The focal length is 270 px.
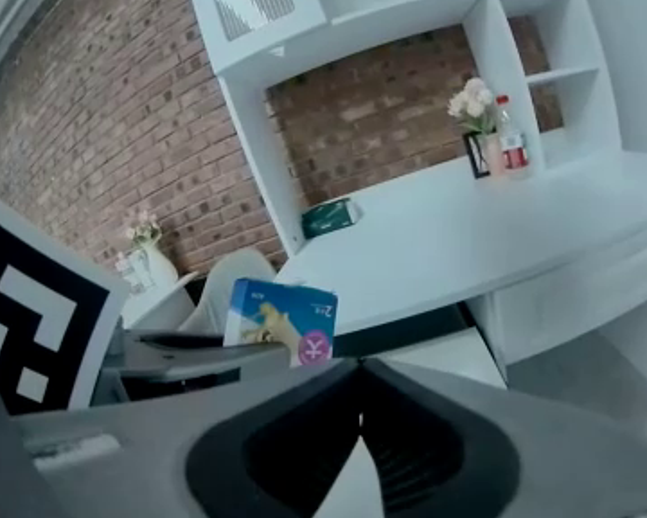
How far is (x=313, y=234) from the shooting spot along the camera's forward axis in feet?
2.792

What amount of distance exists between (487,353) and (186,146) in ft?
3.859

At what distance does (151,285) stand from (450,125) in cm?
138.9

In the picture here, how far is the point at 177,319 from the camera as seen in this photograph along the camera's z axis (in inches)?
40.06

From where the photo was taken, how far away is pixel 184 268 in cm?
121.0

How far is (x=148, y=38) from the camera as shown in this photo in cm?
82.4

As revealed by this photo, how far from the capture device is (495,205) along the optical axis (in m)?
0.517

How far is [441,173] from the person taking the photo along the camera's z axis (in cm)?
80.0

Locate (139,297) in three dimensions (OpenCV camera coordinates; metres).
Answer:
(-0.815, 0.188, 1.115)

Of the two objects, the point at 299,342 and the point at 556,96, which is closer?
the point at 299,342

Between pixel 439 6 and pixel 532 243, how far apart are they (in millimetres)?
652

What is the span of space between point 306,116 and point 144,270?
0.949 metres

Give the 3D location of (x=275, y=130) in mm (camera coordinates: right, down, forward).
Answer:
(-182, -459, 909)

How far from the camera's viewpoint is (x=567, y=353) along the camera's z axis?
2.645 ft

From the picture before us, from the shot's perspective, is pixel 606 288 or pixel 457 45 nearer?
pixel 606 288

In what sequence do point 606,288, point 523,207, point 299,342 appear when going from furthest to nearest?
point 523,207 → point 606,288 → point 299,342

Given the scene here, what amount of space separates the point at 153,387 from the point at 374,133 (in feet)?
3.058

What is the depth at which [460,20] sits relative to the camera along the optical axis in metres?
0.580

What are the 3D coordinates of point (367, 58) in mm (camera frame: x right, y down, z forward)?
(134, -677, 755)

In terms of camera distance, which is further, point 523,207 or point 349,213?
point 349,213

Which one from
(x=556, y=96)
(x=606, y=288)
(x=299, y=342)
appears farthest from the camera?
(x=556, y=96)

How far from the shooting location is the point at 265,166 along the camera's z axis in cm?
71.3

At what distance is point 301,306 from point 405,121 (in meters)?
0.848
